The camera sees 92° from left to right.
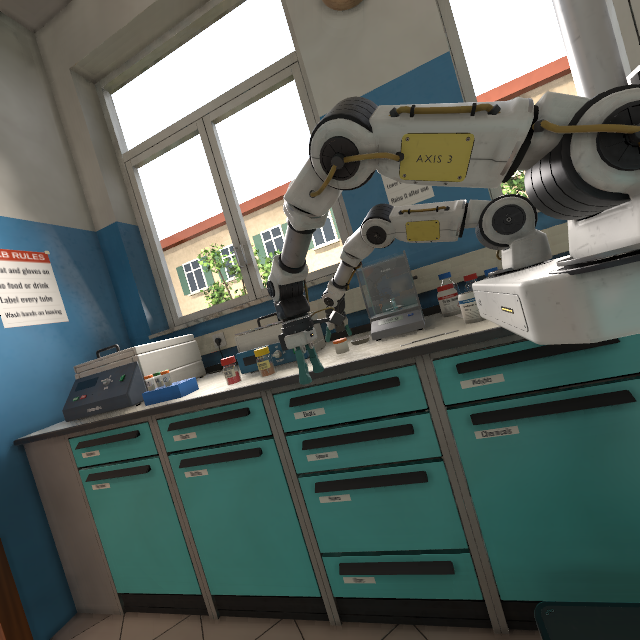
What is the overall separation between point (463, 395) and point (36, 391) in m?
2.01

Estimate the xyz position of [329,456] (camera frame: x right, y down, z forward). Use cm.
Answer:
(3.1, 44.9, 101.4)

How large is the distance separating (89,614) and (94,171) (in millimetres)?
2523

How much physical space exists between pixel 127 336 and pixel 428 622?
2.22 metres

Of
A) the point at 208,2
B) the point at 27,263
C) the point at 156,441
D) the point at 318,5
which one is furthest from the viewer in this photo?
the point at 208,2

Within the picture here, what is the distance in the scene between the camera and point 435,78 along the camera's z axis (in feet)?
4.71

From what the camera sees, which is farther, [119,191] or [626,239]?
[119,191]

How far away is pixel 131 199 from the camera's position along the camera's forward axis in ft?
7.32

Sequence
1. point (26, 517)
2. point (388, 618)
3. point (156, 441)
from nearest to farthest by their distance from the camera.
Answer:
point (388, 618), point (156, 441), point (26, 517)

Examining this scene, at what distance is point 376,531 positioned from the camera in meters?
0.99

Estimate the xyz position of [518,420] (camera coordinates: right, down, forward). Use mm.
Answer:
(540, 273, 838)

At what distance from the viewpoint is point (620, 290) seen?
1.021 feet

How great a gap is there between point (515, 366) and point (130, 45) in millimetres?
2873

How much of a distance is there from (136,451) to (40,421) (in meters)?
0.73

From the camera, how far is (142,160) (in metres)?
2.17

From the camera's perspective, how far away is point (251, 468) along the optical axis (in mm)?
1110

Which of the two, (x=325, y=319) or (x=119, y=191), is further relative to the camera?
(x=119, y=191)

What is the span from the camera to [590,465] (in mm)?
800

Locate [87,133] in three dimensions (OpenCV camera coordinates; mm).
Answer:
(-1560, -1251, 2067)

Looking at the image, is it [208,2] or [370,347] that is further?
[208,2]

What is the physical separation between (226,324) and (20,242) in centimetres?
118.4

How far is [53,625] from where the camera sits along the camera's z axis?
1414 millimetres

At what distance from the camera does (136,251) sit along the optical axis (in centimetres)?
216.5
